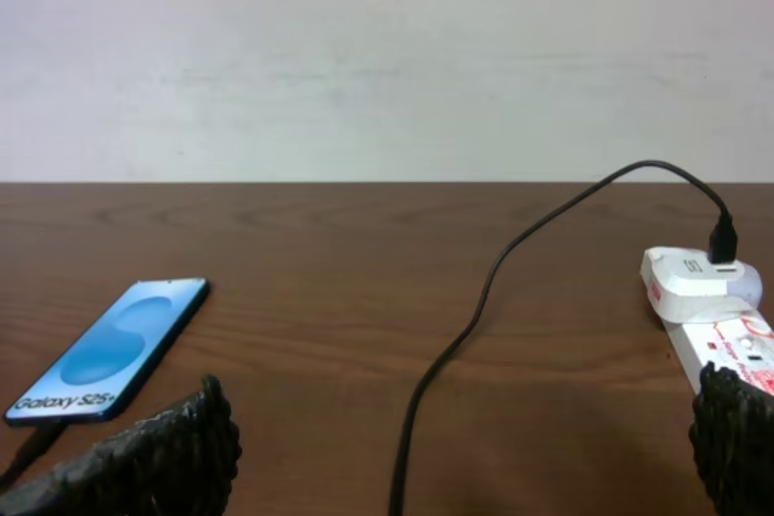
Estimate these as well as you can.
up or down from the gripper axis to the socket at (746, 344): Down.
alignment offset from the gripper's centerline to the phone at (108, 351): Left 265 mm, then down 141 mm.
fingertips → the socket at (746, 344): 279 mm.
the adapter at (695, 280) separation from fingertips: 272 mm.
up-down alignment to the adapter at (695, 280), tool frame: Down 73 mm.
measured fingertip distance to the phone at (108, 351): 369 mm.
